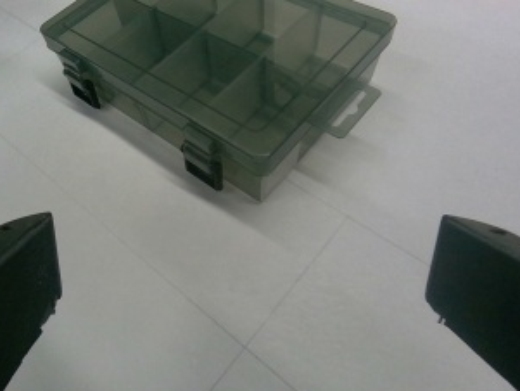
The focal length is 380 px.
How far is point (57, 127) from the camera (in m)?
0.277
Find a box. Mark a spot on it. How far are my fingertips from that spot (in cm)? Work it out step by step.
Where the fingertips would meet: at (236, 229), depth ~ 11.2 cm
Box: at (246, 83), depth ~ 22.5 cm
Forward = object depth - fingertip depth = 22.5 - 11.2 = 11.3 cm
Right of the fingertips ~ 1.5 cm
Down from the fingertips ~ -8.0 cm
Total distance = sqrt(forward**2 + right**2 + down**2) = sqrt(11.3**2 + 1.5**2 + (-8.0)**2) = 13.9 cm
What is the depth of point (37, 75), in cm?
31.0
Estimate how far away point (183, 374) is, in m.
0.184
